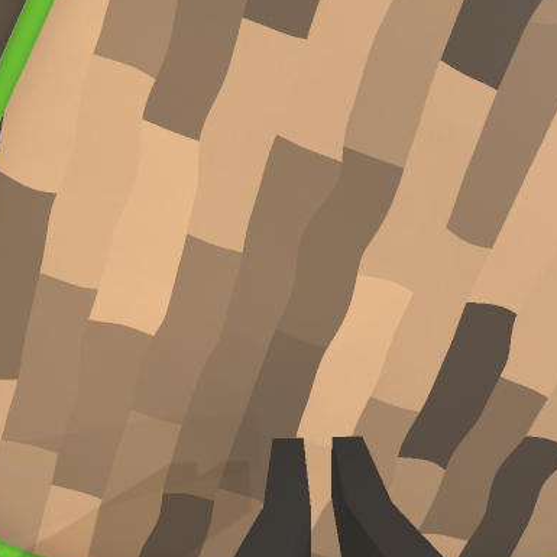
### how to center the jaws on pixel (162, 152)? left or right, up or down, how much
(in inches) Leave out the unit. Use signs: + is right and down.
(-1.5, -2.9)

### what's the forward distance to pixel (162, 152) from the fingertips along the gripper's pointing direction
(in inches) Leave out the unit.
1.0

